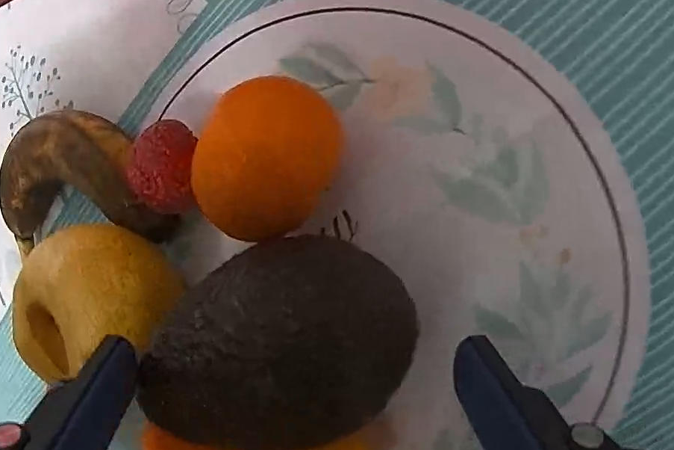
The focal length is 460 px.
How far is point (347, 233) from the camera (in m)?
0.14
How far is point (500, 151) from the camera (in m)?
0.12
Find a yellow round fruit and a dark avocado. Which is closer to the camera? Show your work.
Yellow round fruit: at (92, 282), depth: about 13.1 cm
Dark avocado: at (291, 346), depth: about 9.8 cm
Comparison: 9.8 < 13.1
Closer to the camera: dark avocado
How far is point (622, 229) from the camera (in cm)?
9.9
